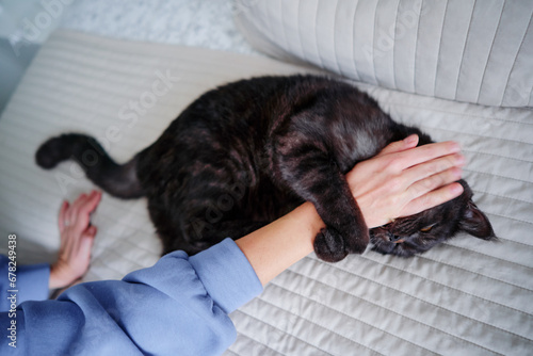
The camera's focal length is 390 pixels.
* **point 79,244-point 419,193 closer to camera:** Point 419,193
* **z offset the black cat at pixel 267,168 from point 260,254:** 11 centimetres
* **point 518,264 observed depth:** 47 centimetres
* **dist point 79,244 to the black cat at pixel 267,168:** 32 centimetres
